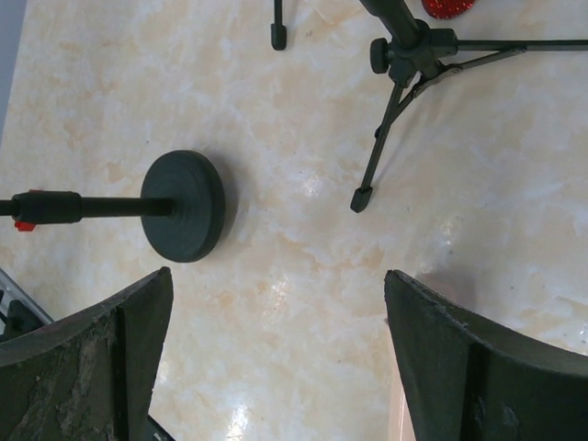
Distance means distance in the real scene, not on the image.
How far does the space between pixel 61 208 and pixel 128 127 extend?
0.742 feet

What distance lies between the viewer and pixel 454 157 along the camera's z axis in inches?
11.29

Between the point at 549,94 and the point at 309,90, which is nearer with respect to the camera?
the point at 549,94

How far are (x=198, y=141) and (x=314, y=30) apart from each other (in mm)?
161

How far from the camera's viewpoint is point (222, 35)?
405mm

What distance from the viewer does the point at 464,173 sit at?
0.283 m

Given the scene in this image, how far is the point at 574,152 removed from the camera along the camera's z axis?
250mm

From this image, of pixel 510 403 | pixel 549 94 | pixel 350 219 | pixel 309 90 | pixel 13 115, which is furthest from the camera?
pixel 13 115

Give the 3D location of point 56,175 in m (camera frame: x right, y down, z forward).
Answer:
(-0.344, -0.064, 0.567)

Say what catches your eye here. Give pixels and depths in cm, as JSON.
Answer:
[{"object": "round-base stand", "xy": [178, 207], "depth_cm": 37.8}, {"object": "tripod stand", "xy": [403, 55], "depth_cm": 23.6}]

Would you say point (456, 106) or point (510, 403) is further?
point (456, 106)

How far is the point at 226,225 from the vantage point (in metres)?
0.398

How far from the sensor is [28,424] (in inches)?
2.54

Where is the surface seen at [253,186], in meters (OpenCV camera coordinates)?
(-0.039, -0.032, 0.381)

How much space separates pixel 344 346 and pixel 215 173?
0.194m

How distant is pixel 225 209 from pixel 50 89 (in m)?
0.389

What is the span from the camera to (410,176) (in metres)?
0.303

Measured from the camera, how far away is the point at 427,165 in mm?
297
